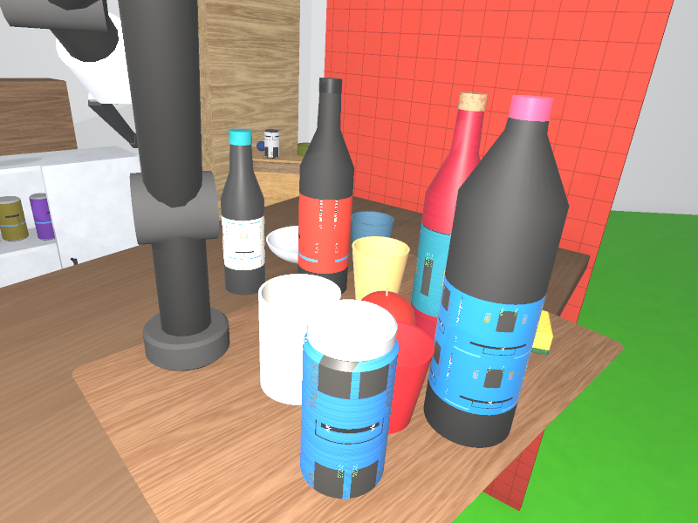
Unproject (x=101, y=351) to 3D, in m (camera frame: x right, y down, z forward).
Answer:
(-0.287, 0.105, 0.544)

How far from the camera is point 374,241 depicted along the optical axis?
673mm

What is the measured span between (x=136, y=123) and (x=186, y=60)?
0.255 feet

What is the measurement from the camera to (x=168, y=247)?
47.6 cm

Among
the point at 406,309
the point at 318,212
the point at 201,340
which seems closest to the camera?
the point at 201,340

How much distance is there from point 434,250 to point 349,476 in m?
0.278

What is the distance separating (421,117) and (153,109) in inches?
29.28

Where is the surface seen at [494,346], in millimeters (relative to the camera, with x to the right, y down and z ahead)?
(123, 72, 397)

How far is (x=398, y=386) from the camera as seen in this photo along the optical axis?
41.8cm

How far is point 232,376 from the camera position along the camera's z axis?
1.693 feet

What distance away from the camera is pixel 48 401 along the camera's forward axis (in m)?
0.466

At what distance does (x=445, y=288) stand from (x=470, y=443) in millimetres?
152

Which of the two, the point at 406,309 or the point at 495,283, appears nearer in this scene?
the point at 495,283

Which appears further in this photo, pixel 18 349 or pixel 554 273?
pixel 554 273

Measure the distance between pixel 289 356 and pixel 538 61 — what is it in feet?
2.421

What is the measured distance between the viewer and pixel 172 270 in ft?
1.597

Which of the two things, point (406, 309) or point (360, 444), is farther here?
point (406, 309)

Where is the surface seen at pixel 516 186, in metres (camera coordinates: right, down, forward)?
(0.125, -0.056, 0.351)

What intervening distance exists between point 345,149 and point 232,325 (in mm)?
278

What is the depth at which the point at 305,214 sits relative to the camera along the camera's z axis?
2.134 ft

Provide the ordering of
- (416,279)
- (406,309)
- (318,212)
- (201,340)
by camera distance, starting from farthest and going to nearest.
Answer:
(318,212) > (416,279) > (406,309) > (201,340)

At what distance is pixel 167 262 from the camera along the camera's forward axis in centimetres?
48.4

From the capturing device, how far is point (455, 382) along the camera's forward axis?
425 mm
